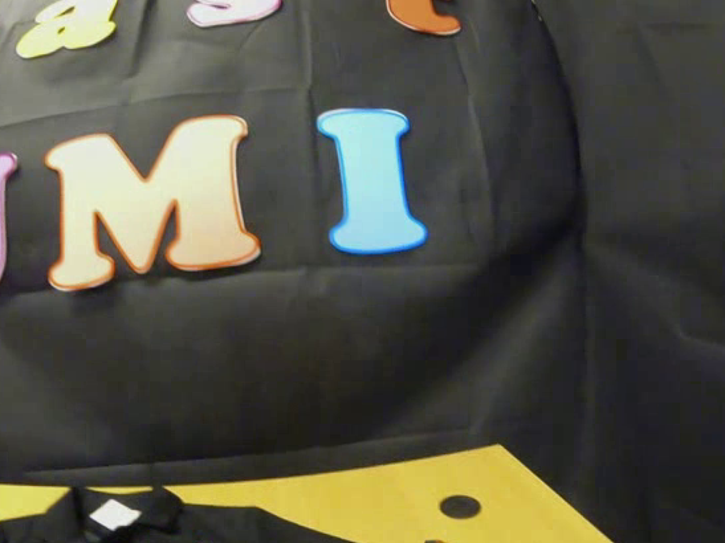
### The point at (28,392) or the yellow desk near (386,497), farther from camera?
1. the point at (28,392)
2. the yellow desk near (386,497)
1.

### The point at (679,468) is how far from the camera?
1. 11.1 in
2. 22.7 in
2.

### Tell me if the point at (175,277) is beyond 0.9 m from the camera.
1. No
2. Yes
1.

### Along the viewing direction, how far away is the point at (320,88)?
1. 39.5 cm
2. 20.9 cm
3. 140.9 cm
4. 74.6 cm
4.

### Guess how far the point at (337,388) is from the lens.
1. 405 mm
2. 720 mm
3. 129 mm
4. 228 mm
2.

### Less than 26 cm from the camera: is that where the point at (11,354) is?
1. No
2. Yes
1.

